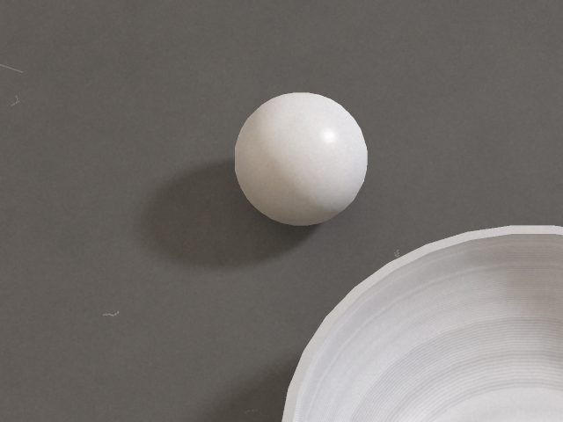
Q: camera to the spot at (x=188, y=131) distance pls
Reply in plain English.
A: The depth of the spot at (x=188, y=131) is 26.0 in.
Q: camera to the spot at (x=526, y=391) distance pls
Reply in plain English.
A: The depth of the spot at (x=526, y=391) is 23.6 in.
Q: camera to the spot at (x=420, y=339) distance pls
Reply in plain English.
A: The depth of the spot at (x=420, y=339) is 23.4 in.
